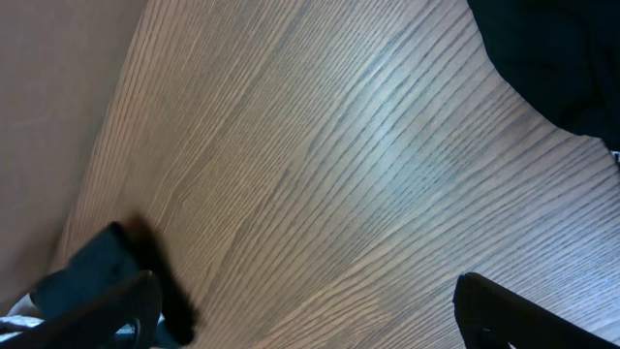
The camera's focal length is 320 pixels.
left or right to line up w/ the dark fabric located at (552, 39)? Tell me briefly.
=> Going by the photo, right.
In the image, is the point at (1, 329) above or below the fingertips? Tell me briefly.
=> The point at (1, 329) appears below the fingertips in the image.
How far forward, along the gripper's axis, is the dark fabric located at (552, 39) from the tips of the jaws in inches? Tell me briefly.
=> Estimated 7 inches.
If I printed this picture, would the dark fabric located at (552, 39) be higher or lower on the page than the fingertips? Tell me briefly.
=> The dark fabric located at (552, 39) is higher in the picture.
